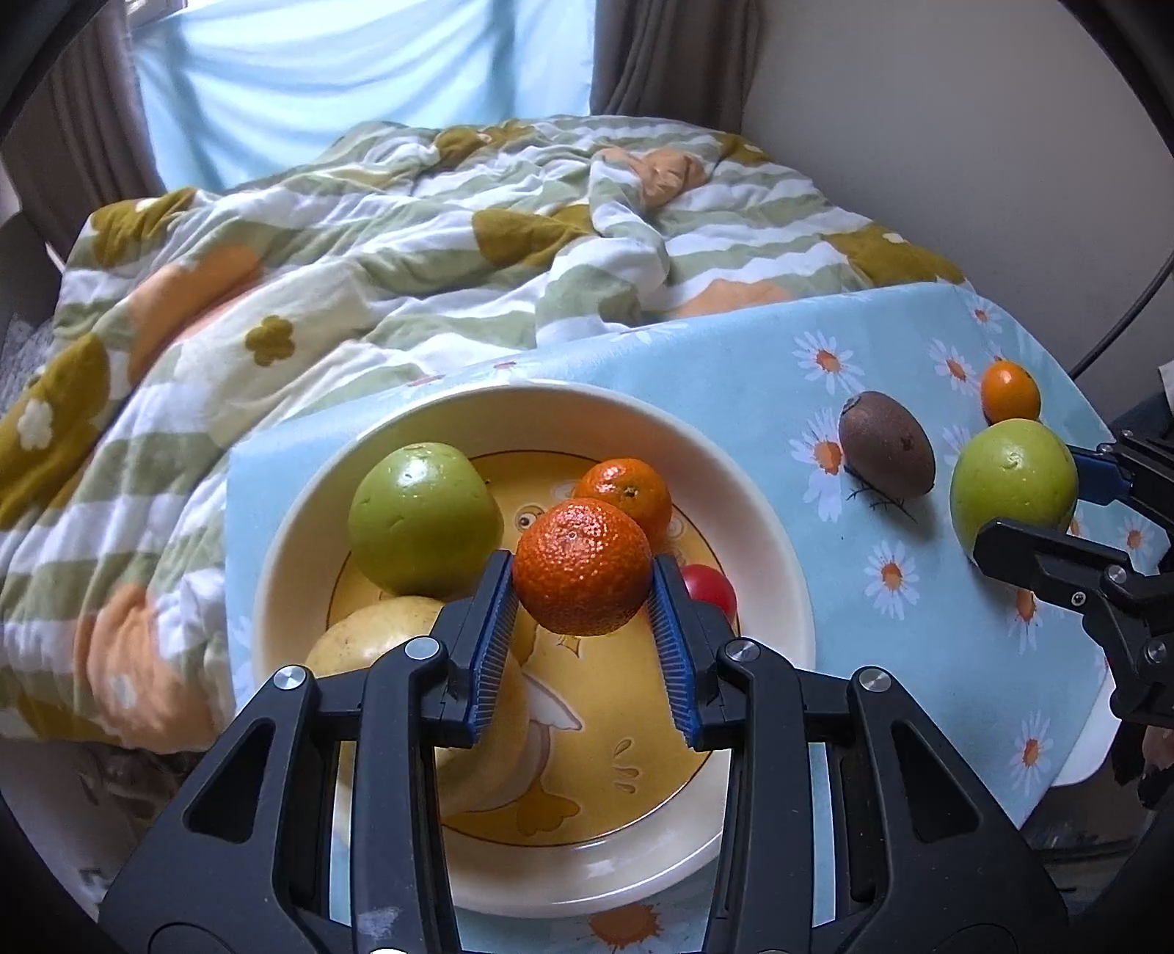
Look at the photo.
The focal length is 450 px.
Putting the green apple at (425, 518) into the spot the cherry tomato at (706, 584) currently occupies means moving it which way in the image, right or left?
right

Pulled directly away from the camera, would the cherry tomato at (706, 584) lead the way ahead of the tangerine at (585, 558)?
yes

